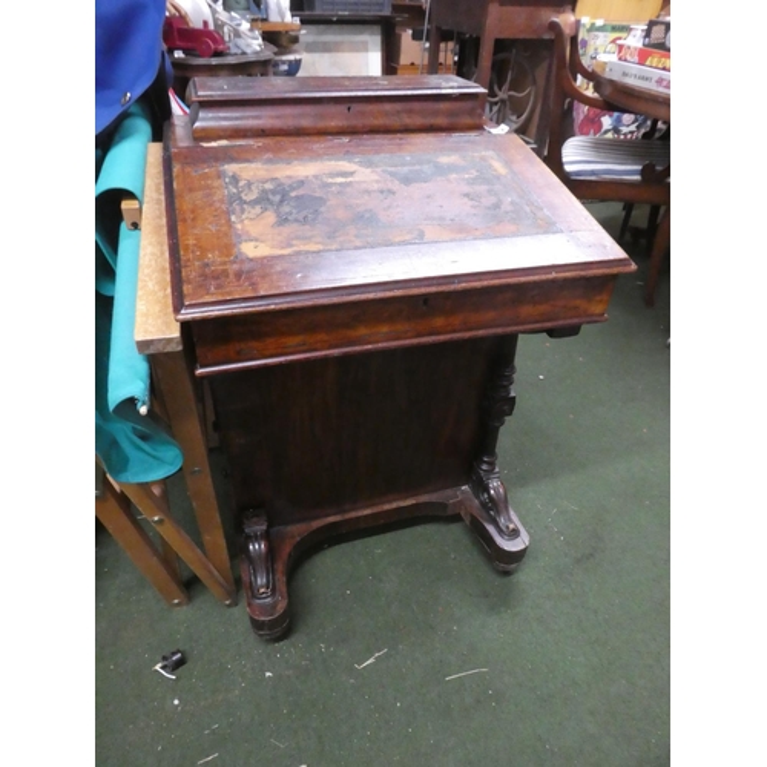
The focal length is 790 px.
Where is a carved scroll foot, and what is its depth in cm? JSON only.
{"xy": [263, 579], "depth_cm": 130.7}
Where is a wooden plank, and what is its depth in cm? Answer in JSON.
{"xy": [155, 267], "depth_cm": 102.3}
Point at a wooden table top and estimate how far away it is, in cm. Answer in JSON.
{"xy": [368, 218], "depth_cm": 102.6}
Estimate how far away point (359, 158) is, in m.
1.156
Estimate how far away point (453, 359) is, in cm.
131.7
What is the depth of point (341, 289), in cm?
93.1
